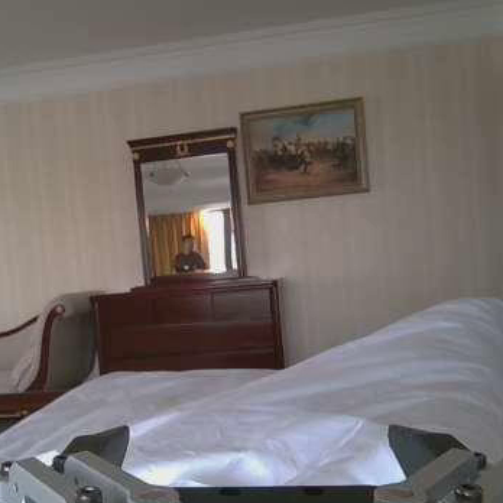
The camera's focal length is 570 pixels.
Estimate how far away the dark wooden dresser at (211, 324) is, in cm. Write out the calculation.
True size ≈ 112.5 cm
Endpoints: (98, 327), (280, 323)
Size in the image = √((280 - 98)² + (327 - 323)²) = 182 px
Depth = focal length · true size / size in the image = 570 · 112.5 / 182 = 352.3 cm
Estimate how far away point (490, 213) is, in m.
3.590
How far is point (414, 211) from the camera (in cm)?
365.7
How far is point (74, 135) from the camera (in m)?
3.939
